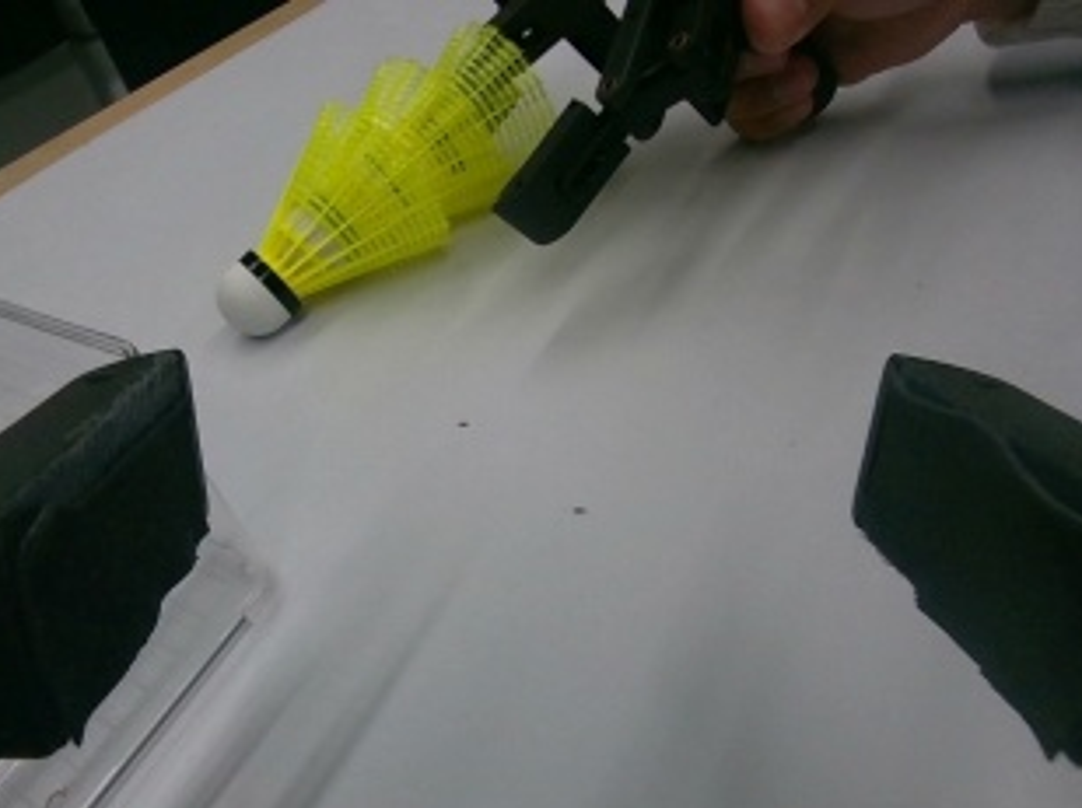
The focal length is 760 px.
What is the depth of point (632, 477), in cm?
20.1
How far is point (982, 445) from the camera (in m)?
0.07
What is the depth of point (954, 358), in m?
0.21
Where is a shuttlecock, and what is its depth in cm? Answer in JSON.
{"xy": [411, 162], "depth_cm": 26.8}
